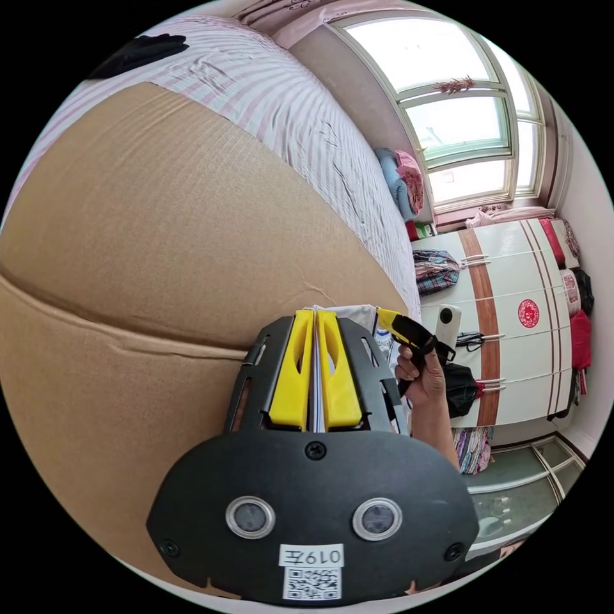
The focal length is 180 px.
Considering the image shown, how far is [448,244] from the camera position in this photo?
7.505 feet

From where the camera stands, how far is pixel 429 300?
2358mm

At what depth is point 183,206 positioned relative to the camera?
127 millimetres

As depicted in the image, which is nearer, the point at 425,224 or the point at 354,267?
the point at 354,267

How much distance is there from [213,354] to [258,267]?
10.4cm

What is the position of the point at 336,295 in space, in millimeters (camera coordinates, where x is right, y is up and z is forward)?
(49, 28, 316)

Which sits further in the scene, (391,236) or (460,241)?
(460,241)

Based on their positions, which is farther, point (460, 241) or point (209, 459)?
point (460, 241)

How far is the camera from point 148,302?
10.5 cm

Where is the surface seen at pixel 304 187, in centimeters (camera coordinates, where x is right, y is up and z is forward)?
(-0.8, 22.1, 28.0)

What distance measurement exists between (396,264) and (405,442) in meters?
1.114

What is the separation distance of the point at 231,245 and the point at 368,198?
0.873 meters

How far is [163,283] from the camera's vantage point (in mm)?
115

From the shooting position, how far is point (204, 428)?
0.125 m

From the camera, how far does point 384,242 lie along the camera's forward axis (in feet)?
2.796

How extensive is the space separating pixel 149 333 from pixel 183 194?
0.430 ft

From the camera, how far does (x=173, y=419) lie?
10.6cm

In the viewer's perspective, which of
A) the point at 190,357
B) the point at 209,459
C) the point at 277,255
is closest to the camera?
the point at 209,459

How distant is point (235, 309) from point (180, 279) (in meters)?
0.060

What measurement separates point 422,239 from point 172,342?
134.85 inches

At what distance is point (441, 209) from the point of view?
249.2 cm

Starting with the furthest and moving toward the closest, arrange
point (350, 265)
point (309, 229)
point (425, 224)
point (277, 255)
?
1. point (425, 224)
2. point (350, 265)
3. point (309, 229)
4. point (277, 255)

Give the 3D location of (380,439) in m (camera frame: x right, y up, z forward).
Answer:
(0.023, -0.042, 0.048)
